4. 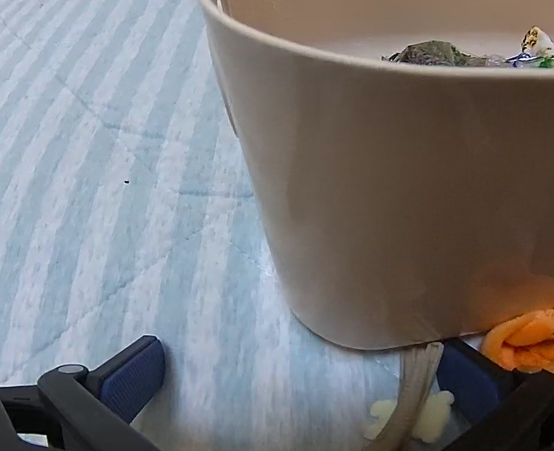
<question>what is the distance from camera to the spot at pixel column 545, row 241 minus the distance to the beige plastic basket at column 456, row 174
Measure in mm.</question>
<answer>21 millimetres</answer>
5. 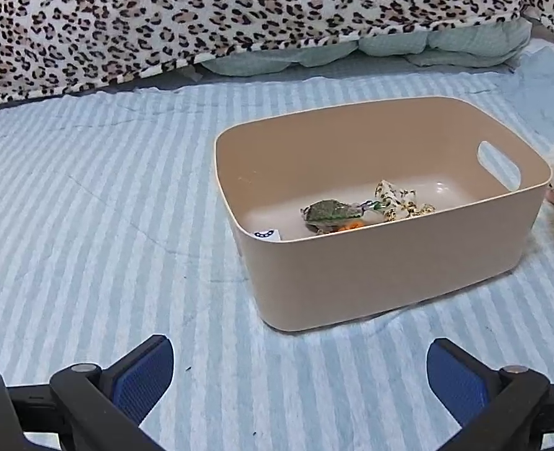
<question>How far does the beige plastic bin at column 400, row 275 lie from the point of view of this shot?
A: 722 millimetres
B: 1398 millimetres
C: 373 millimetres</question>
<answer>C: 373 millimetres</answer>
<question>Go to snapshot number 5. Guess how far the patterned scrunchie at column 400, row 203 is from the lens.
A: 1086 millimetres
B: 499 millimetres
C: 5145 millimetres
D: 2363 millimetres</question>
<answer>B: 499 millimetres</answer>
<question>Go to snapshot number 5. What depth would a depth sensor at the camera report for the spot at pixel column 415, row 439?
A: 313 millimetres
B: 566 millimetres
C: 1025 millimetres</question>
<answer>A: 313 millimetres</answer>
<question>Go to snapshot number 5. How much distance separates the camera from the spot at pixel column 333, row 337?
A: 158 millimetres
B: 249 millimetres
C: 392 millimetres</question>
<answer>C: 392 millimetres</answer>
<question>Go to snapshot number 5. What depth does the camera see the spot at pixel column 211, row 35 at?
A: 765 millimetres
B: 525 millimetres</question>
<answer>A: 765 millimetres</answer>
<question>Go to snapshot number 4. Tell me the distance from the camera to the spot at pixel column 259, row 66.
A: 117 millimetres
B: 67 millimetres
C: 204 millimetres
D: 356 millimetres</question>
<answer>B: 67 millimetres</answer>
